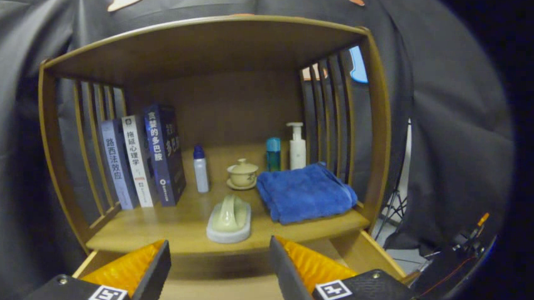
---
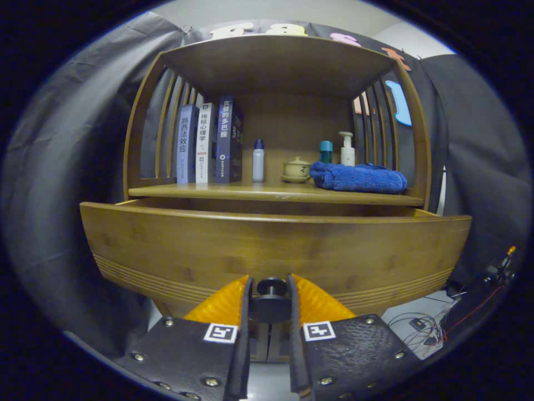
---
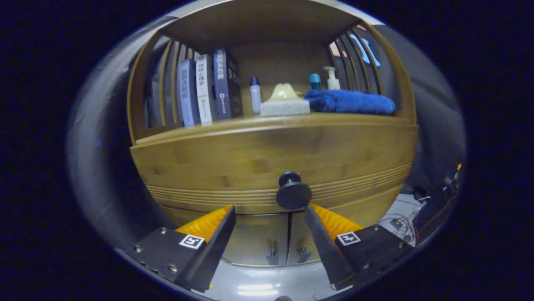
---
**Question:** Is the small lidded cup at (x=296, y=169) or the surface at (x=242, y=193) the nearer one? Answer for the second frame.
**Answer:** the surface at (x=242, y=193)

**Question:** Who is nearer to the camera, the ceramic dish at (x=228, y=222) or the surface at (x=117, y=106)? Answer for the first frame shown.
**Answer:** the ceramic dish at (x=228, y=222)

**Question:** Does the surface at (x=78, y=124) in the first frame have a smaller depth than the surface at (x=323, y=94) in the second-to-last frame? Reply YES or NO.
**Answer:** YES

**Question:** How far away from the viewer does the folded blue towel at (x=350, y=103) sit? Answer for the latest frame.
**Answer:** 7.2 inches

